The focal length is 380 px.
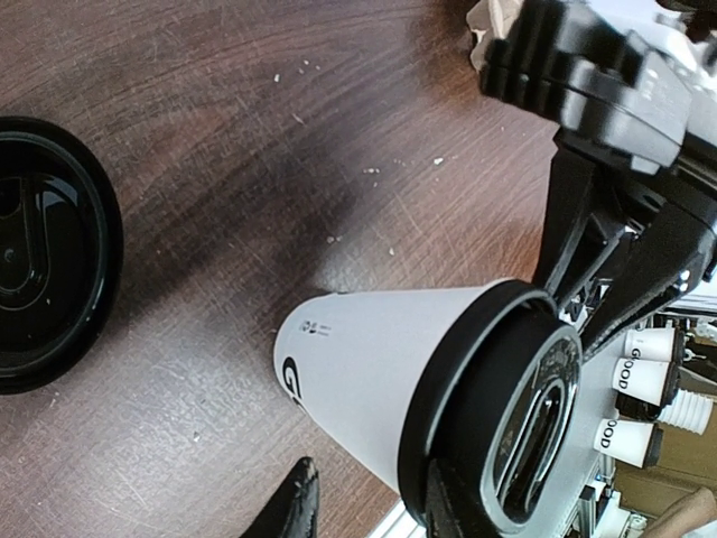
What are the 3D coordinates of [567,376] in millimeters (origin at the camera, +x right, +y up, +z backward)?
(67, -32, -112)

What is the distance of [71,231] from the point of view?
0.347 ft

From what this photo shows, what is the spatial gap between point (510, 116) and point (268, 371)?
0.297 meters

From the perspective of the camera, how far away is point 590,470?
1.928 feet

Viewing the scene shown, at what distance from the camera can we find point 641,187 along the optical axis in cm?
10.7

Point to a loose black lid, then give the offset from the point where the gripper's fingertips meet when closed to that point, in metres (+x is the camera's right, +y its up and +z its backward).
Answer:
(45, 252), offset (-0.116, 0.063, -0.007)

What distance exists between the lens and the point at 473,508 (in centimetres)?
6.6

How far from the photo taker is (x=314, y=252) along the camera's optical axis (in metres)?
0.193

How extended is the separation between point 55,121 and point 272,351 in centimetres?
14.8

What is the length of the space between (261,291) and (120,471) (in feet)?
0.368

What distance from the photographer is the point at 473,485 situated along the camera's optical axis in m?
0.083

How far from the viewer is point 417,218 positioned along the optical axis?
0.239 m

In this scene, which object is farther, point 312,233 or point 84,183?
point 312,233

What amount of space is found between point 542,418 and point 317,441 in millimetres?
133

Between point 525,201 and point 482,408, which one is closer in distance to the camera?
point 482,408

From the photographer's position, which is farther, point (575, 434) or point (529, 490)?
point (575, 434)

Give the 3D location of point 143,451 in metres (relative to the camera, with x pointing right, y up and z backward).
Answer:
(-0.103, -0.078, -0.140)

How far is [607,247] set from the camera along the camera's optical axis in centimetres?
15.2
